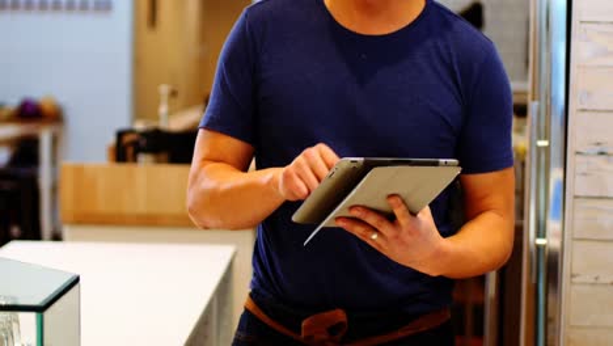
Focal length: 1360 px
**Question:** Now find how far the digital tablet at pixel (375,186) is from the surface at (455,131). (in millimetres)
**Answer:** 372

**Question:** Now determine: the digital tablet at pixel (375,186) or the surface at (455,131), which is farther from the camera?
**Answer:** surface at (455,131)

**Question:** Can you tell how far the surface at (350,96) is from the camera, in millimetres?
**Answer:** 2015

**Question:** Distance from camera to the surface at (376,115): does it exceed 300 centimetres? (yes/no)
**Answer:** No

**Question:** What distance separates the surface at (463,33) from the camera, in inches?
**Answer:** 80.7

